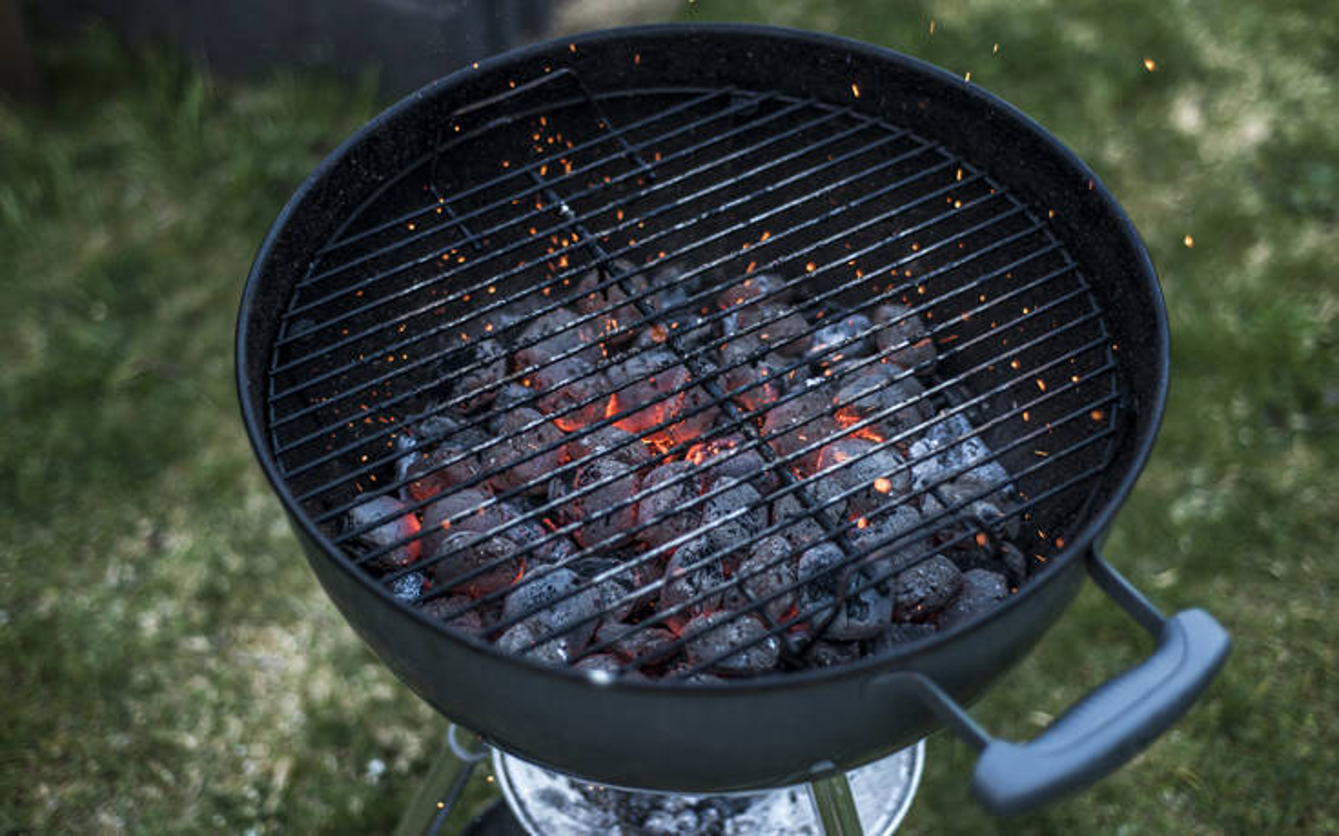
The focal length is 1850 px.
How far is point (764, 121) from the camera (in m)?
1.299
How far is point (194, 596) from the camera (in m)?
1.657
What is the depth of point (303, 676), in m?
1.605
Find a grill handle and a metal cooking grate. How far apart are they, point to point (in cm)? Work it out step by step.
Grill handle: at (1099, 711), depth ≈ 96.1 cm
Metal cooking grate: at (698, 230), depth ≈ 138.9 cm
Difference in the image plane ≈ 35.6 cm
Depth difference = 138.9 − 96.1 = 42.8 cm
Distance = √(difference in the image plane² + depth difference²) = √(35.6² + 42.8²) = 55.7 cm
